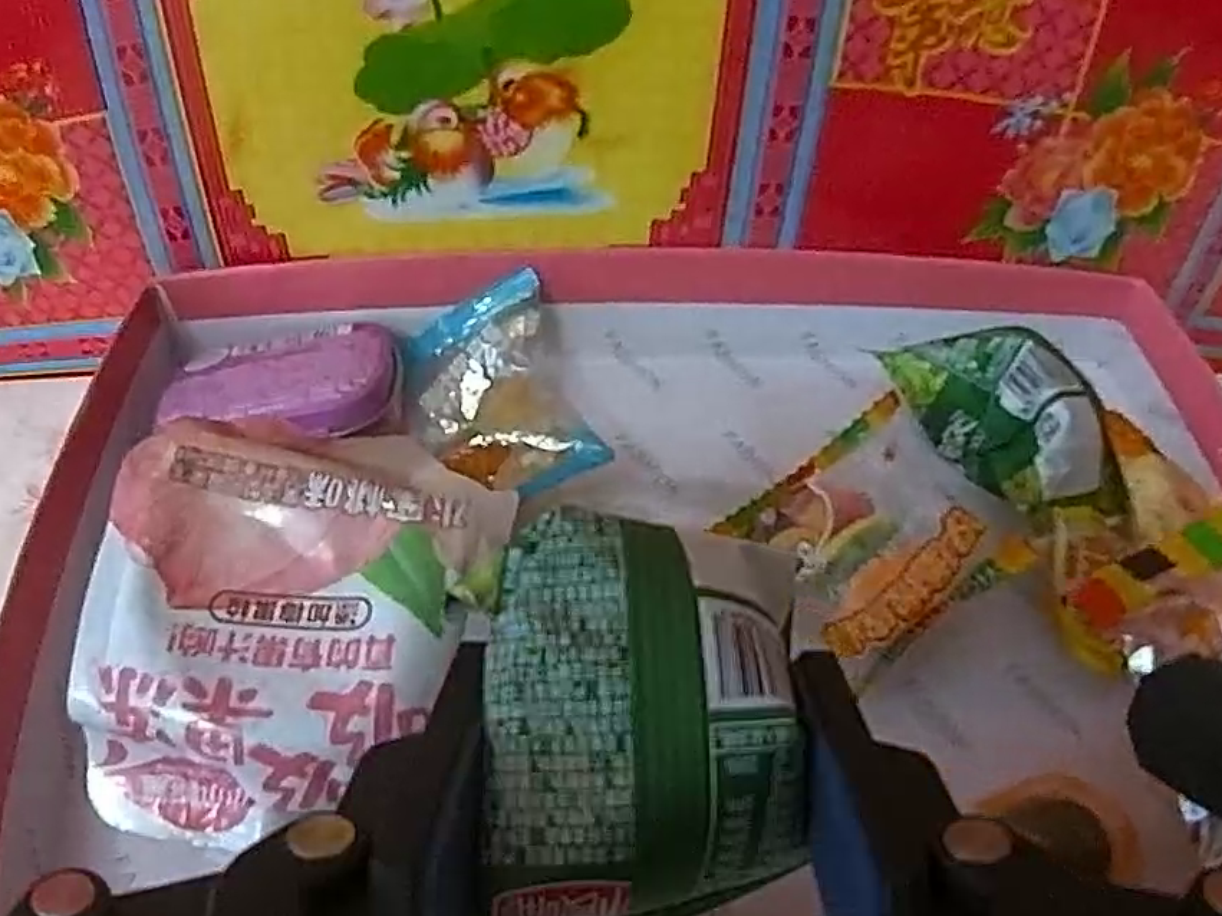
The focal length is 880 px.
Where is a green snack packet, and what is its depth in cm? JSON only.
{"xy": [646, 794], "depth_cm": 9.3}
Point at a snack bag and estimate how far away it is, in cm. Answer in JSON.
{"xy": [893, 541], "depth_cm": 16.5}
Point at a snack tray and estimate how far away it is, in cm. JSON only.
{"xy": [711, 366], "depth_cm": 23.0}
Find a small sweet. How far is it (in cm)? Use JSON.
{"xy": [328, 379], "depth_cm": 18.4}
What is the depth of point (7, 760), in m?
0.124
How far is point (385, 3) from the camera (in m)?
0.160
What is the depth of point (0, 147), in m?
0.164
